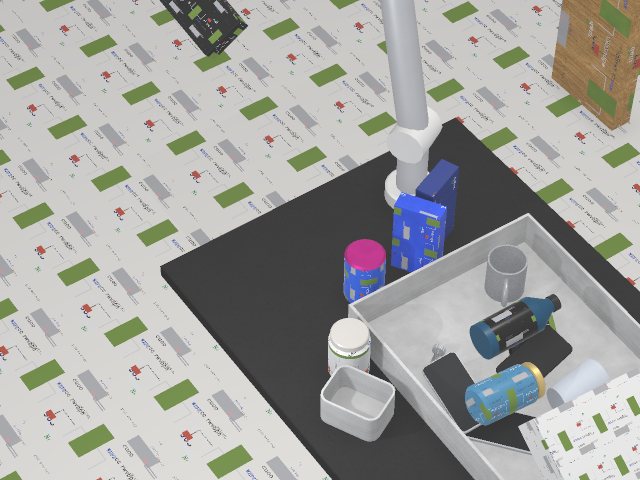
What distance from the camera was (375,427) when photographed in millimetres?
3044

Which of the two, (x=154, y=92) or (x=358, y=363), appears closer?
(x=358, y=363)

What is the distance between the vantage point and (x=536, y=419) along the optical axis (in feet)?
9.528

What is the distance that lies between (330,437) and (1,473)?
3.226ft

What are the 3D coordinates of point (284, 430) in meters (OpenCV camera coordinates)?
(-0.076, 0.406, 3.845)

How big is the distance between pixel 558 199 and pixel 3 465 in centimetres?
144.9

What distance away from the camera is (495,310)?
326.0 centimetres

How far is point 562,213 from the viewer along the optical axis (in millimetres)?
4265

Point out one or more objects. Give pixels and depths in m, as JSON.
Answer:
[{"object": "bottle", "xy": [512, 325], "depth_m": 3.105}, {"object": "phone", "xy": [539, 352], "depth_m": 3.145}]

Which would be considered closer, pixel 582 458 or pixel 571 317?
pixel 582 458

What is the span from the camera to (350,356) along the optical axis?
3.087 m

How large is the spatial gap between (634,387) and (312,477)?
971mm

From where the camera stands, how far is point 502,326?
310.0 cm

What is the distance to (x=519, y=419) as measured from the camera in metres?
3.090

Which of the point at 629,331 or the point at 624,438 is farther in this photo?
the point at 629,331

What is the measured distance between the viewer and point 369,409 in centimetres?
311.2

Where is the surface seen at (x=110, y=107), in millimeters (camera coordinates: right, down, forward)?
(-521, -330, 4492)

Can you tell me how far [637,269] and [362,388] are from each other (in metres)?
1.234
